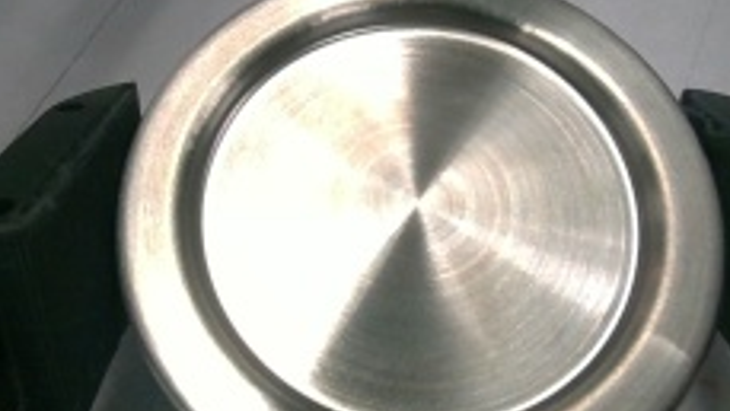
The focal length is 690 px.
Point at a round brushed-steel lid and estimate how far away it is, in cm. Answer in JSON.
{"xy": [422, 227], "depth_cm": 7.8}
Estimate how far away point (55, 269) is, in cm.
7.3
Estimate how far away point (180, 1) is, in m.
0.12
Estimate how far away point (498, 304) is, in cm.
7.5
